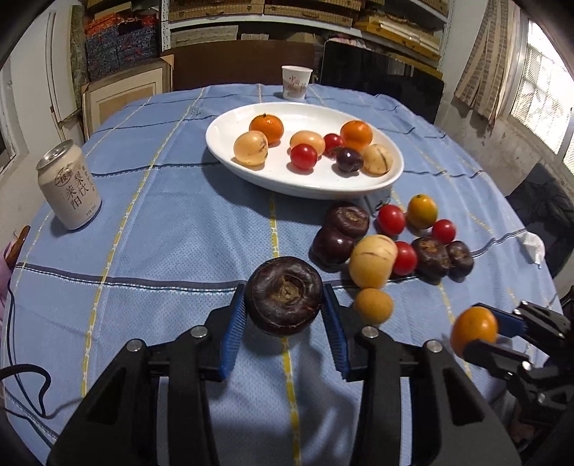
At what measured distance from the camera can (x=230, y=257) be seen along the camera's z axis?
0.570 feet

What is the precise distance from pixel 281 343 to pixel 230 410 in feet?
0.190

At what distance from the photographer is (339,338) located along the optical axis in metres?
0.077

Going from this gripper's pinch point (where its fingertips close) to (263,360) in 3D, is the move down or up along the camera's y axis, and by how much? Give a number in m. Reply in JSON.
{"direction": "down", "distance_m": 0.045}

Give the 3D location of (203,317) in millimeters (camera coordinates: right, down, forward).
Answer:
(-56, 56, 140)

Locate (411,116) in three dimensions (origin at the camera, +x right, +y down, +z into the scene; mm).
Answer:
(381, -357, 503)

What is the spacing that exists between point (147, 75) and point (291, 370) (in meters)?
1.428

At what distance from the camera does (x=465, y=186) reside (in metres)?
0.303

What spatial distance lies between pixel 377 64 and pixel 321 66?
1742 mm

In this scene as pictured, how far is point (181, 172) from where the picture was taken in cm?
24.0

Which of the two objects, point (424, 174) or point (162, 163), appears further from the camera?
point (424, 174)

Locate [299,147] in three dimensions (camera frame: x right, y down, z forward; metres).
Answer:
(0.018, -0.097, 0.228)

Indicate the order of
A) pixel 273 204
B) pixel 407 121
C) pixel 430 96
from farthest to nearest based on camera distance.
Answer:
pixel 430 96 → pixel 407 121 → pixel 273 204

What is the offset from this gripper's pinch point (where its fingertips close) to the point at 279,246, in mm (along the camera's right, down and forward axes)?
(-3, -27, 56)

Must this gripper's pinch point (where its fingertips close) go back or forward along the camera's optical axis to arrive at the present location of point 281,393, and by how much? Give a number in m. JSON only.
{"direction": "back", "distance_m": 0.018}

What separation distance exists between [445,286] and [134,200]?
34.3 centimetres

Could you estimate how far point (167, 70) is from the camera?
0.832 meters

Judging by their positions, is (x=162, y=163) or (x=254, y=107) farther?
(x=254, y=107)

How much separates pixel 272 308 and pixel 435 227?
7.99 inches

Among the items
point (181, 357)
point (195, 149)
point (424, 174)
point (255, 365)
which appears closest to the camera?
point (181, 357)

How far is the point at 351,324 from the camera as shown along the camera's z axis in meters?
0.082

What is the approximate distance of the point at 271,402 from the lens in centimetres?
10.8

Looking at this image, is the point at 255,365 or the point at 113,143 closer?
the point at 255,365

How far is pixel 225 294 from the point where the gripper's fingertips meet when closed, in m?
0.048

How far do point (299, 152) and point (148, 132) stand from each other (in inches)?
11.35

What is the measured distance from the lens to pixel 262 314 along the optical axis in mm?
102

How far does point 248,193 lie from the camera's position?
224 millimetres
